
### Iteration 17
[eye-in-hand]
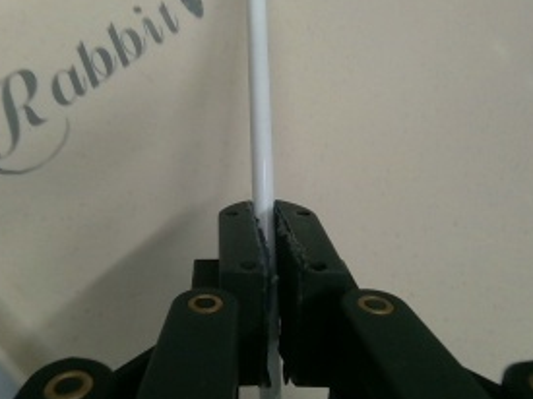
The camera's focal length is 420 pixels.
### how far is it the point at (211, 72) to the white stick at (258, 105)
Roughly 3.9 centimetres.

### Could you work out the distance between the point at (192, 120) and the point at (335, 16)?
Roughly 8.1 centimetres.


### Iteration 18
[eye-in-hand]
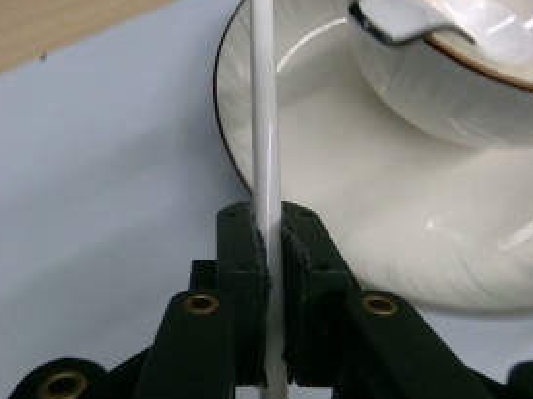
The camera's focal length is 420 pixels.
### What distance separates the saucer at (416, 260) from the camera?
Roughly 16.6 centimetres.

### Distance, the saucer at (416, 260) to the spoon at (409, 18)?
Roughly 9.1 centimetres.

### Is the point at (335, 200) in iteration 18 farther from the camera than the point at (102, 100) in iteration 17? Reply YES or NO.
YES.

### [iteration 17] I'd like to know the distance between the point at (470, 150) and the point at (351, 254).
Roughly 7.0 centimetres.

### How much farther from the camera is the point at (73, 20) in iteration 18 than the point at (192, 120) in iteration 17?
9.5 centimetres.

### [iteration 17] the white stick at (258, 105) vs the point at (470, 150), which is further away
The point at (470, 150).

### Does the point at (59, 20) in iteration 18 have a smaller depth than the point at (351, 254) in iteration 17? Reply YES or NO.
NO.

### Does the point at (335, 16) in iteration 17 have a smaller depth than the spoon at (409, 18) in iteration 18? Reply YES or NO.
NO.

